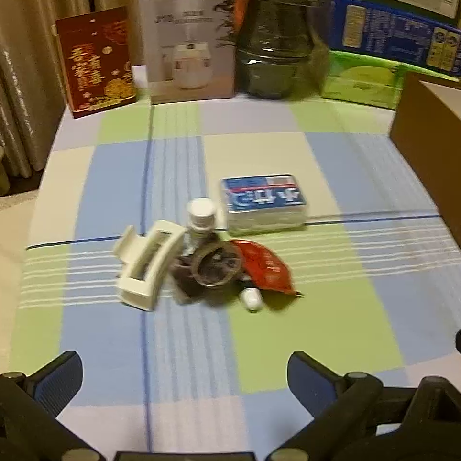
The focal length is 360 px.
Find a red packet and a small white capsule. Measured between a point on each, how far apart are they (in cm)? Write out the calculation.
Red packet: at (265, 267), depth ≈ 29.5 cm
Small white capsule: at (251, 299), depth ≈ 29.8 cm
Offset across the image ≈ 2.9 cm
Depth offset = 29.8 − 29.5 = 0.3 cm
Total distance = √(offset across the image² + depth offset²) = √(2.9² + 0.3²) = 2.9 cm
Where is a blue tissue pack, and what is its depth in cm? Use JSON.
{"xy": [265, 203], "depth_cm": 34.1}
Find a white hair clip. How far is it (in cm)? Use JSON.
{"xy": [148, 264], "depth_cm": 31.7}
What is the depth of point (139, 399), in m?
0.261
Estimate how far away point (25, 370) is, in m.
0.277
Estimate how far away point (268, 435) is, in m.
0.238
